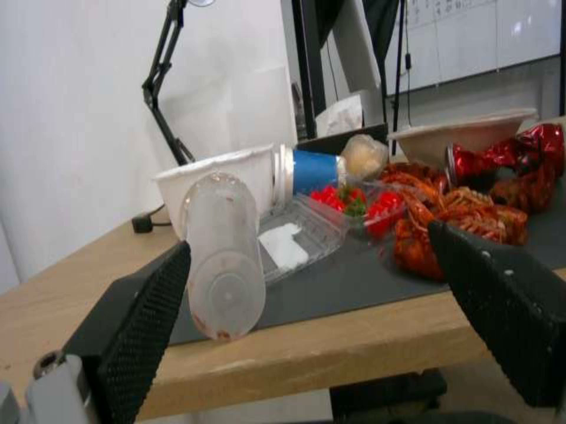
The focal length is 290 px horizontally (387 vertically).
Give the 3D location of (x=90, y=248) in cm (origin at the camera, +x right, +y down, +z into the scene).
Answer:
(-40.7, 4.8, 59.0)

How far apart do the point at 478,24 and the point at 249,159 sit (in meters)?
2.845

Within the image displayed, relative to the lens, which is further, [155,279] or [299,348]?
[299,348]

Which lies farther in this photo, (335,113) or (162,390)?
(335,113)

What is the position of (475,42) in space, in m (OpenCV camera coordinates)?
(1.634, -1.142, 2.443)

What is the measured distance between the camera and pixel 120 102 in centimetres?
81.1

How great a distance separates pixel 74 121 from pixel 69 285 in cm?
57.7

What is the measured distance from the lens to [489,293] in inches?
3.36

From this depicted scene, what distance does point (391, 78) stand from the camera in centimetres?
249.6

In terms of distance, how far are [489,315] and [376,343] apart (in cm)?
11.2

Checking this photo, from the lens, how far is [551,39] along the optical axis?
2447 millimetres

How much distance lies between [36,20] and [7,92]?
181 millimetres

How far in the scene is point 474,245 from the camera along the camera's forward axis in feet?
0.300

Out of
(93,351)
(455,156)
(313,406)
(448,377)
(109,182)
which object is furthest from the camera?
(448,377)

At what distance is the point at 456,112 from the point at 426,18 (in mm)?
845

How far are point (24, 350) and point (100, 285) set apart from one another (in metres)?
0.115

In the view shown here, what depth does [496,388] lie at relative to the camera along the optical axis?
43.04 inches

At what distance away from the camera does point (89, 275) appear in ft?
1.455

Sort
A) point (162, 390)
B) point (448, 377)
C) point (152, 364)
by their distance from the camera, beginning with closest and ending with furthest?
point (152, 364) < point (162, 390) < point (448, 377)

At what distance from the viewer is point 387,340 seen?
0.626 feet

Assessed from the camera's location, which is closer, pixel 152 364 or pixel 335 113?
pixel 152 364

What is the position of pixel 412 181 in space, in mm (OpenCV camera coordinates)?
(168, -36, 379)

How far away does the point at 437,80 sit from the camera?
2508 millimetres
